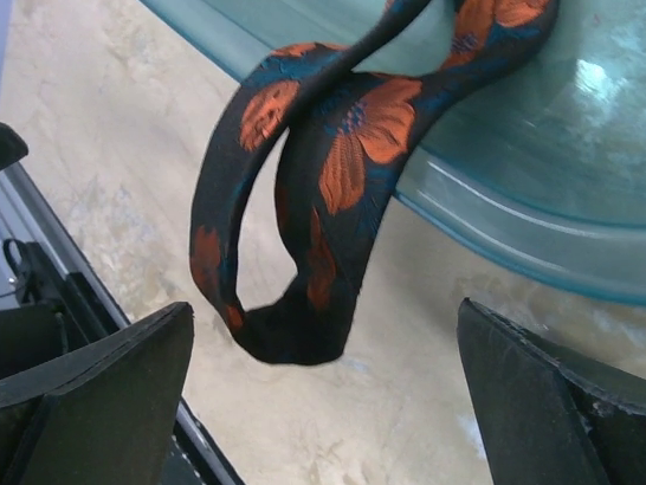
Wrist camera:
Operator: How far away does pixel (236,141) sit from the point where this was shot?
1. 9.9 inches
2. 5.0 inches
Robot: 2
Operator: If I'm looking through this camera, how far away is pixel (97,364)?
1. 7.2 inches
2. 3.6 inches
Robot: 2
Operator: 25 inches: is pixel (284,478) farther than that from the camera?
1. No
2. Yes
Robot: 1
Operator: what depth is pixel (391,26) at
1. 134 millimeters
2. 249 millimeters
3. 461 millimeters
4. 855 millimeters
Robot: 1
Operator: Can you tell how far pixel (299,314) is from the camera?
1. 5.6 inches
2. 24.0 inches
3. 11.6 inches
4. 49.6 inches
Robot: 1
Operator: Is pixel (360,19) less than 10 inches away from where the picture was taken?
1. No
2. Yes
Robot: 2
